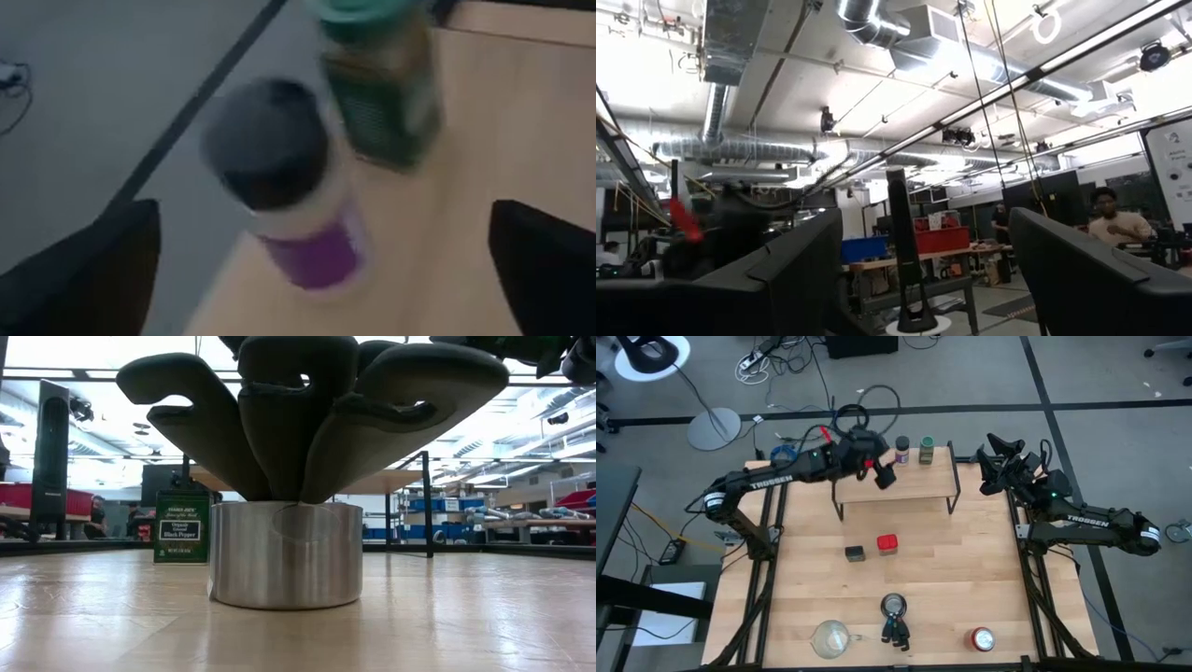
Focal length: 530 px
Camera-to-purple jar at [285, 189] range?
179 mm.

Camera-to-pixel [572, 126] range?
274 mm.

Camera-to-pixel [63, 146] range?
1817 mm.

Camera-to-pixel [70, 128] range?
1860 mm.

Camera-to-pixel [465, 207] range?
265 mm.

